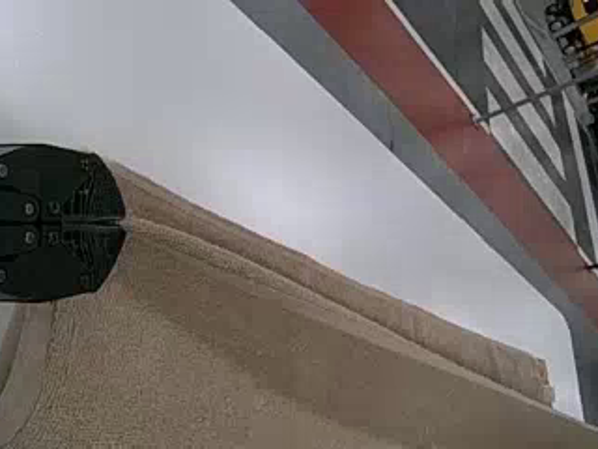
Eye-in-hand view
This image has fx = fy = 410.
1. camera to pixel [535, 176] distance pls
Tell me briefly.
From the viewpoint of this photo, pixel [535, 176] is 172.3 inches away.
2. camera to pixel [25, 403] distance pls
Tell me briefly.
From the viewpoint of this photo, pixel [25, 403] is 7.4 inches away.
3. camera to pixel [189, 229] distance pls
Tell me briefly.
From the viewpoint of this photo, pixel [189, 229] is 11.0 inches away.
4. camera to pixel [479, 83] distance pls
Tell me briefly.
From the viewpoint of this photo, pixel [479, 83] is 150.2 inches away.
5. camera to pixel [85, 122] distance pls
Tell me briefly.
From the viewpoint of this photo, pixel [85, 122] is 9.8 inches away.
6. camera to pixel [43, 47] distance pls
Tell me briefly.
From the viewpoint of this photo, pixel [43, 47] is 9.4 inches away.
